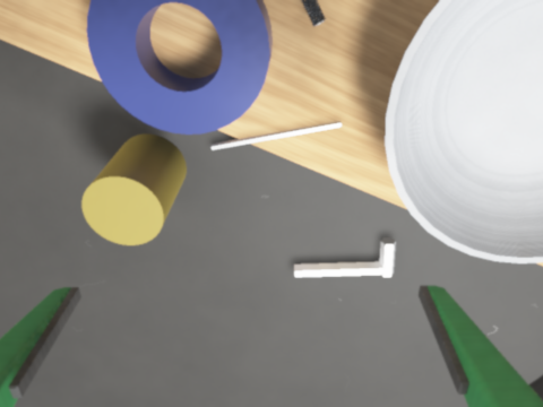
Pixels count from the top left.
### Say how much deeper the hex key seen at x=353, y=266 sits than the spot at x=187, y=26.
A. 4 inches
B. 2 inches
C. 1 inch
B

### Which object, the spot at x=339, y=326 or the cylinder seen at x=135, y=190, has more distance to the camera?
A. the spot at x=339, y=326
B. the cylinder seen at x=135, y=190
A

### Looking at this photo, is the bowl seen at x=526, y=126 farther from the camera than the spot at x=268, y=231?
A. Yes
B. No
B

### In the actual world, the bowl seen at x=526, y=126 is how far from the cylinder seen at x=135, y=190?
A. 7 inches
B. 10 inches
A

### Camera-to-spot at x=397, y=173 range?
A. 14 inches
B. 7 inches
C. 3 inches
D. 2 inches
B

